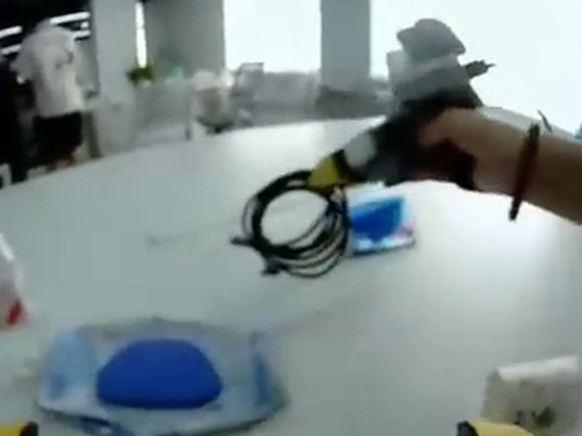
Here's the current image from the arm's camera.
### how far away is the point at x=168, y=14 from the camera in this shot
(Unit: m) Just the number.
5.194

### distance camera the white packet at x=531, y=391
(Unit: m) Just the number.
0.204

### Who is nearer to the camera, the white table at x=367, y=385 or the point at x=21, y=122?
white table at x=367, y=385

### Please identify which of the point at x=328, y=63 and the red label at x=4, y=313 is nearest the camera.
red label at x=4, y=313

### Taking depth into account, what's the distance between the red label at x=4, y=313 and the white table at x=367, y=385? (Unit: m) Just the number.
0.318

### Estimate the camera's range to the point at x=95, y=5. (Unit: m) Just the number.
4.216

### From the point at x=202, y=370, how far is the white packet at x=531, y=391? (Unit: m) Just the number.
0.270

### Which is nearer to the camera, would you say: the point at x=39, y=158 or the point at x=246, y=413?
point at x=246, y=413

